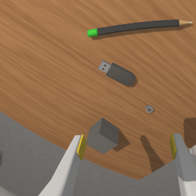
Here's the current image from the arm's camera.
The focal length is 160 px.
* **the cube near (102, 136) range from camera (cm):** 22.0
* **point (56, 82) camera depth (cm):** 22.4
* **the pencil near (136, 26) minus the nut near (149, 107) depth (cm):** -5.8
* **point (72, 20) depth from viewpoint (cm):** 17.2
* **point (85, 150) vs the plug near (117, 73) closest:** plug near (117, 73)
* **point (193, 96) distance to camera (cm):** 19.8
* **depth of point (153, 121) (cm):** 23.4
